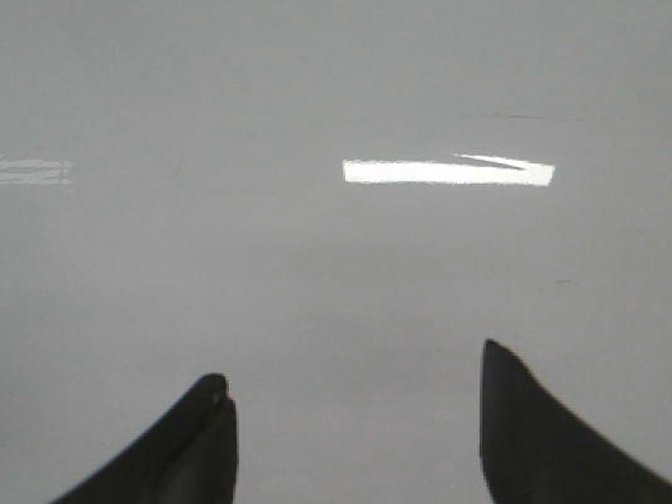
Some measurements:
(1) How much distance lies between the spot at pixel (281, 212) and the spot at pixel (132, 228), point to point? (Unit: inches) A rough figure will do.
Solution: 4 inches.
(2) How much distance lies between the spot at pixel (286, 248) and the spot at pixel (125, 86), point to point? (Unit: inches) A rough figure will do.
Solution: 6 inches.
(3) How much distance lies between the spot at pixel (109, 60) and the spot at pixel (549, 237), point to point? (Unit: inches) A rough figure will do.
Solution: 12 inches.
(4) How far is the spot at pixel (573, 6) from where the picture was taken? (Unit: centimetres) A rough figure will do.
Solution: 36 centimetres.
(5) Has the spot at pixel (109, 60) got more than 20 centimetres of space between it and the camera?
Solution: Yes.
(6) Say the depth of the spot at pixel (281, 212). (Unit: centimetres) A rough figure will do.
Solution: 39 centimetres.
